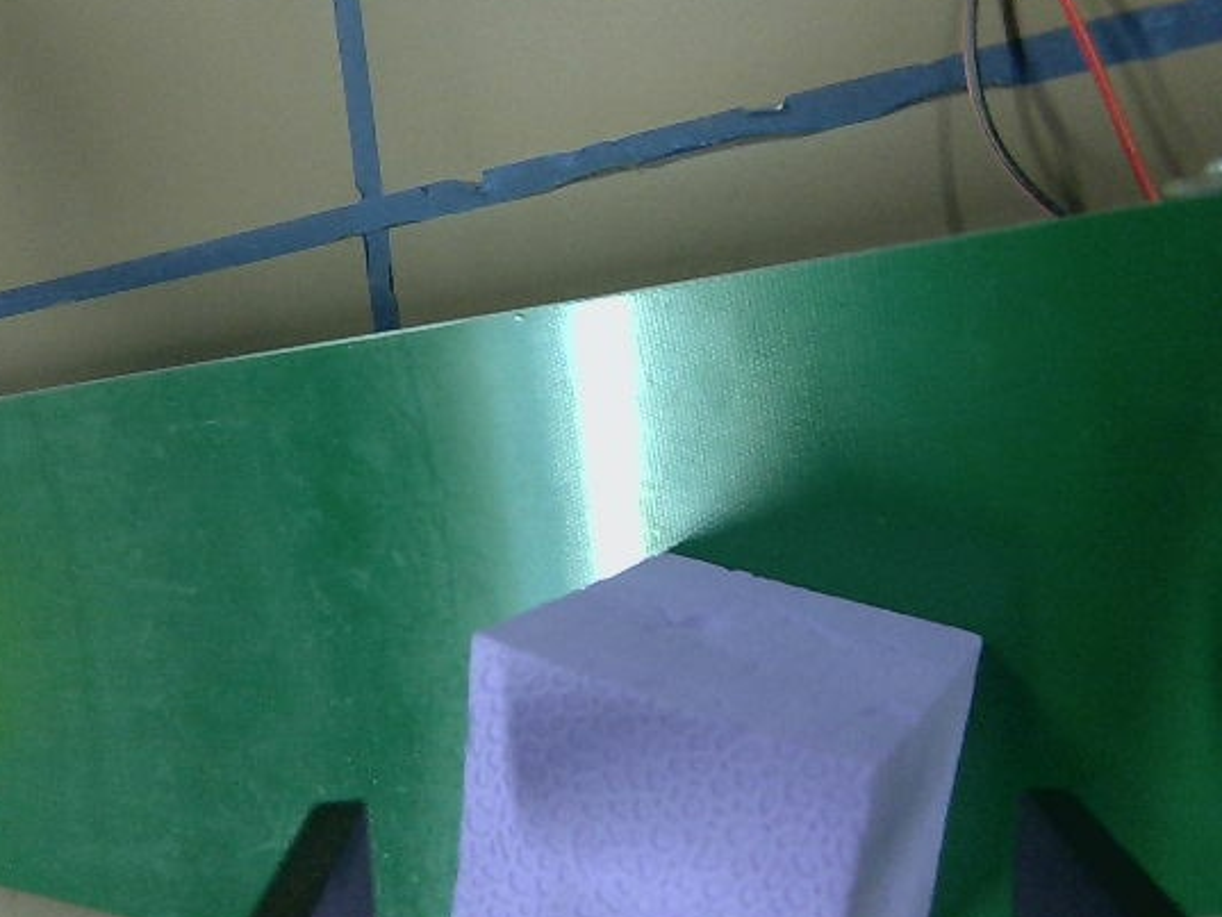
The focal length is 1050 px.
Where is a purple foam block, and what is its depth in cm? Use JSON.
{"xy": [711, 752], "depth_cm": 14.1}
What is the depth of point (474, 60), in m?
0.297
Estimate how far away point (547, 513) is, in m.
0.219
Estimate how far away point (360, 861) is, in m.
0.140
